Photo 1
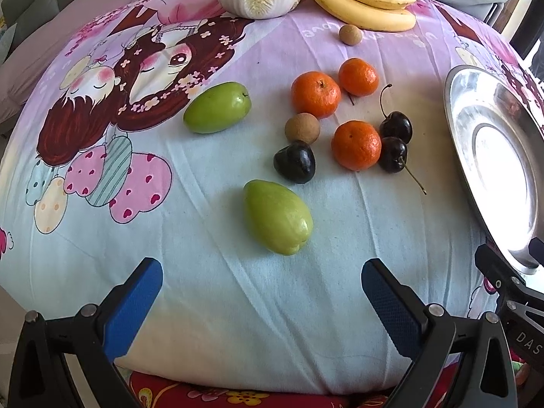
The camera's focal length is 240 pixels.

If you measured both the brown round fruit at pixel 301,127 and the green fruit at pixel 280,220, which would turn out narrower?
the brown round fruit
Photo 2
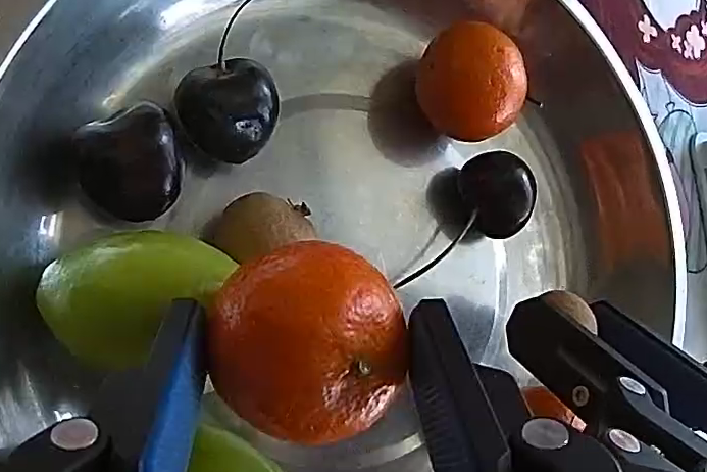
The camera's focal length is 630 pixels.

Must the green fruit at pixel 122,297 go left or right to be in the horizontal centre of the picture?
right
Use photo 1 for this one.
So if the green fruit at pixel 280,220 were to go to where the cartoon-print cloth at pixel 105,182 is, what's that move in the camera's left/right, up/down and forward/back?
left by 15.4 centimetres, then up by 2.5 centimetres, then forward by 4.9 centimetres
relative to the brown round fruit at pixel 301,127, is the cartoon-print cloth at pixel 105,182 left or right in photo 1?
left
